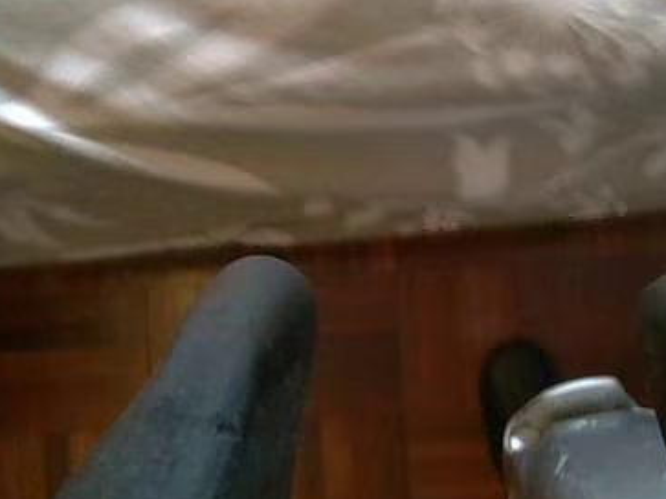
What's the front-to-back distance from pixel <228, 299> to pixel <371, 457>, relative to the camera? Roughly is fine. Answer in a sentence.

The range offset of pixel <371, 457> beyond pixel <228, 299> is 57 centimeters.

What's the depth to pixel <244, 342>? Roughly is fine. Answer in a sentence.

Pixel <244, 342> sits 8 centimeters from the camera.

Not the pixel distance, the real one: how far is pixel <35, 477> from pixel <76, 43>? Roughly is fine. Answer in a sentence.

The estimated distance from pixel <76, 43> to pixel <35, 477> is 55 centimeters.

